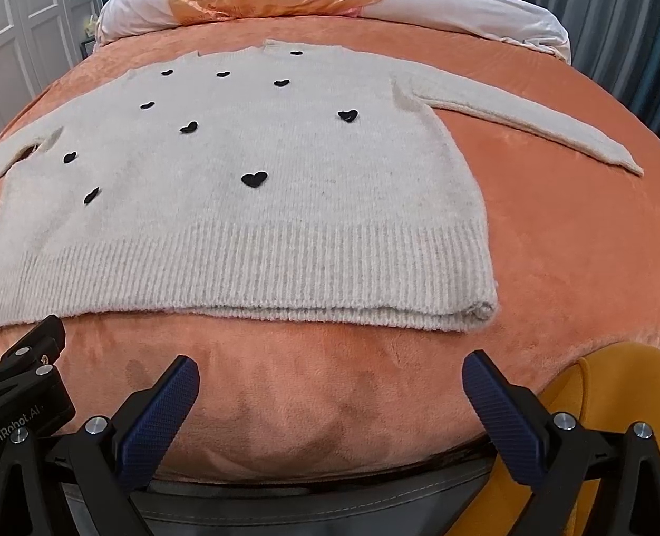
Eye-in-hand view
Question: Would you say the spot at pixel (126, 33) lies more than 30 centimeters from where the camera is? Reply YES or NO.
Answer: YES

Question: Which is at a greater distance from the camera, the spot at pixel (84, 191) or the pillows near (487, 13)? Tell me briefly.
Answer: The pillows near (487, 13) is farther.

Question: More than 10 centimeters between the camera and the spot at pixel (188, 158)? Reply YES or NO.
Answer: YES

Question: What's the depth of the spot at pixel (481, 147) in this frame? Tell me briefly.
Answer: 29.7 centimeters from the camera.

